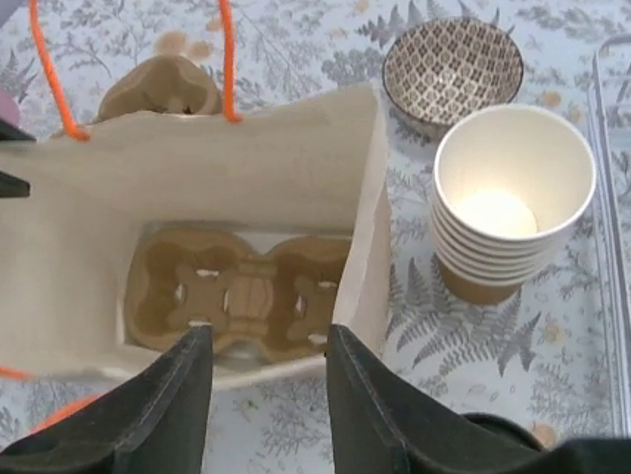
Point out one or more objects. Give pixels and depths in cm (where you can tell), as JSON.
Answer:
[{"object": "brown cardboard cup carrier", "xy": [227, 291], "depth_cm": 46.8}, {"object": "paper bag", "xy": [242, 172]}]

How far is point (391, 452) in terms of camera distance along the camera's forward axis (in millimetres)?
71

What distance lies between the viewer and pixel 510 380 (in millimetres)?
452

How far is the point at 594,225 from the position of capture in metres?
0.496

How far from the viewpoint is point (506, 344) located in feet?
1.523

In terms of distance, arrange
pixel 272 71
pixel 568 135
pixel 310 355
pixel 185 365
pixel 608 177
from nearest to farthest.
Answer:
pixel 185 365
pixel 568 135
pixel 310 355
pixel 608 177
pixel 272 71

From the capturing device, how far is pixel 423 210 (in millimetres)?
525

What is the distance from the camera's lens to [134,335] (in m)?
0.460

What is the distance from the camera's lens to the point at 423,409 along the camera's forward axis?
91 mm

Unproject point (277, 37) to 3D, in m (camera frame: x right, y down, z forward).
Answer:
(-0.042, -0.217, 0.643)

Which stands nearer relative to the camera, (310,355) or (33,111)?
(310,355)

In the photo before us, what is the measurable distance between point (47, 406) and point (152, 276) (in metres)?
0.161

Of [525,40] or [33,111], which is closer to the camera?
[525,40]

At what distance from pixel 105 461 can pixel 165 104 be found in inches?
22.05

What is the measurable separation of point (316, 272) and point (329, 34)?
29.2 cm

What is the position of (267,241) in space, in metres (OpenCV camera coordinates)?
(-0.041, 0.004, 0.486)

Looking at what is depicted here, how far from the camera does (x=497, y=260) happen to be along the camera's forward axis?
0.357 meters

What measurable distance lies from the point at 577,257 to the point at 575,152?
0.547 ft
